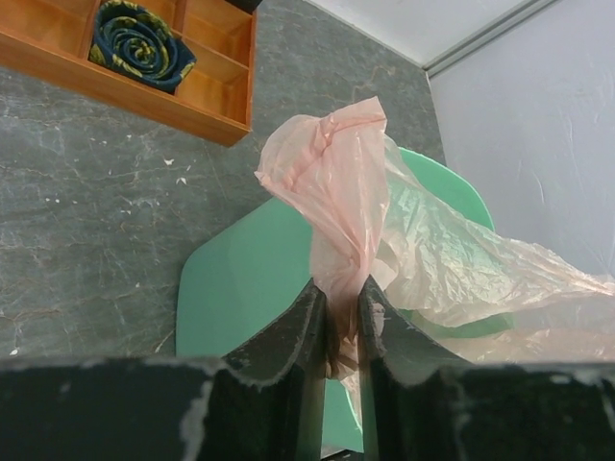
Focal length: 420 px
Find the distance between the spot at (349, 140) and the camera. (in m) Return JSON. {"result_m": 0.153}
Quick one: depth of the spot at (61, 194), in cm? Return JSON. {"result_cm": 39.9}
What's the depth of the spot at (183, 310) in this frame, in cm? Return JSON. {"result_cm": 41.2}
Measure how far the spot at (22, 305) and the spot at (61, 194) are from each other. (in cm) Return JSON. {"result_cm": 10.3}
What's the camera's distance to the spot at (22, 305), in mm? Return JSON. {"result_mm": 359}
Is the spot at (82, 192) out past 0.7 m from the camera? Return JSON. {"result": false}
